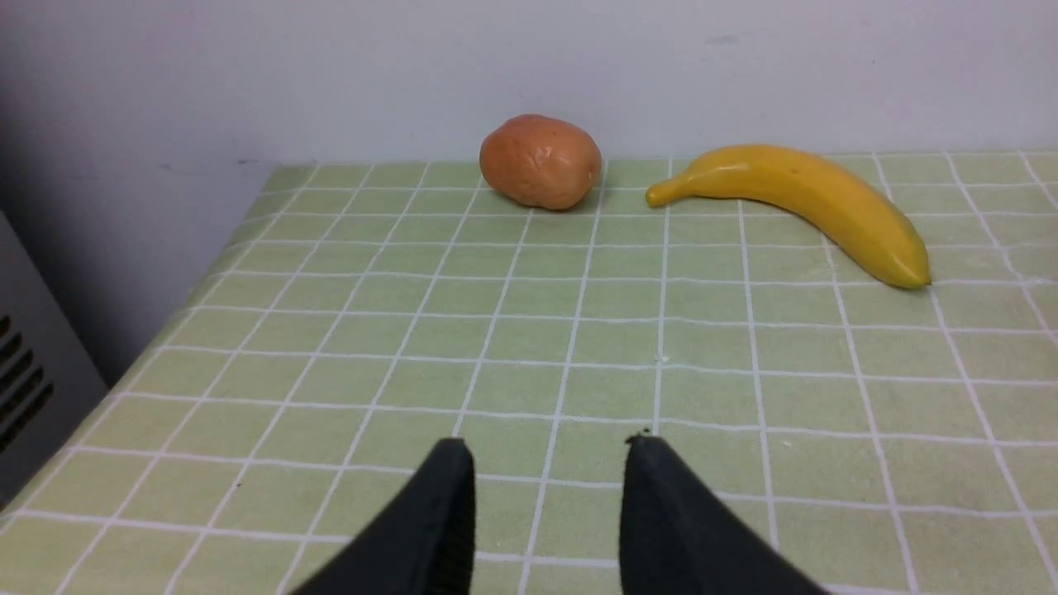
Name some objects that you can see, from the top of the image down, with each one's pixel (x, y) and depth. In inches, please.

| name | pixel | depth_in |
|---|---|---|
| orange-brown lumpy object | [530, 159] | 19.2 |
| yellow banana | [845, 207] | 16.9 |

